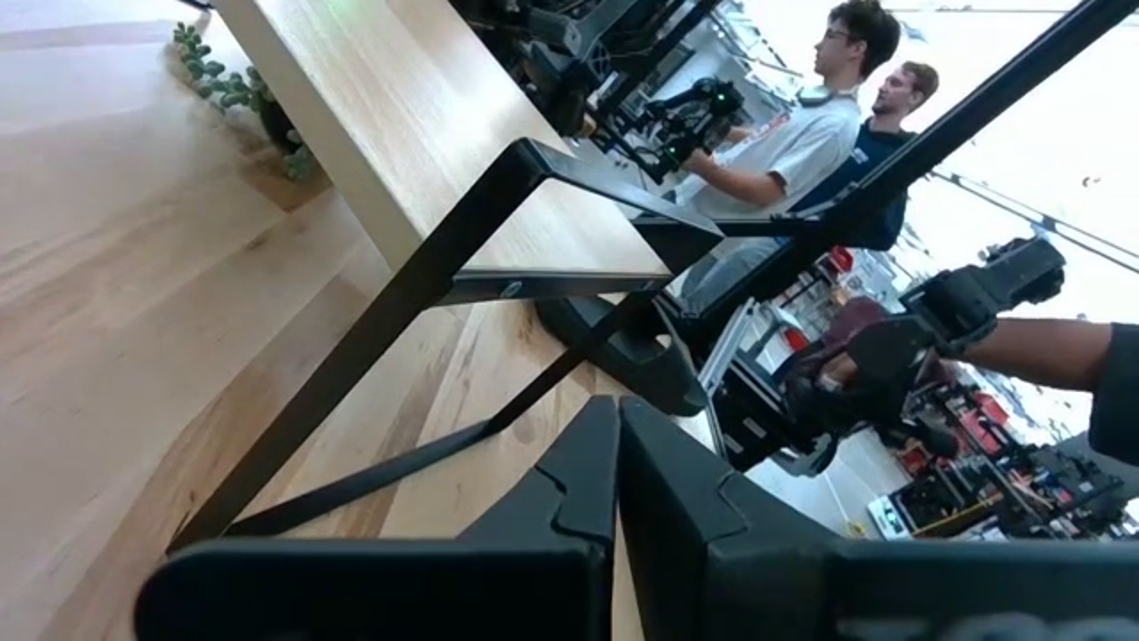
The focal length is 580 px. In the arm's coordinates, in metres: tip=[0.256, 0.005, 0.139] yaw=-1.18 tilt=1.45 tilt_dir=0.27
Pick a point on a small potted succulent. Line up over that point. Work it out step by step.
Small potted succulent: at (226, 91)
Spot straight below the gripper: below the picture
Error right in the picture ≈ -0.181 m
Error up in the picture ≈ 0.298 m
Picture right, in the arm's axes = (cos(yaw), sin(yaw)) = (cos(-1.18), sin(-1.18)) = (0.381, -0.925)
Picture up, in the arm's axes = (-sin(yaw), cos(yaw)) = (0.925, 0.381)
Move = error right × picture right + error up × picture up = -0.181 × (0.381, -0.925) + 0.298 × (0.925, 0.381) = (0.207, 0.281) m
New position = tip + move = (0.256, 0.005) + (0.207, 0.281) = (0.463, 0.286) m
Distance to move = √(0.207² + 0.281²) = 0.349 m
Lined up already (within 0.02 m)? 0.349 ≥ 0.02, so no
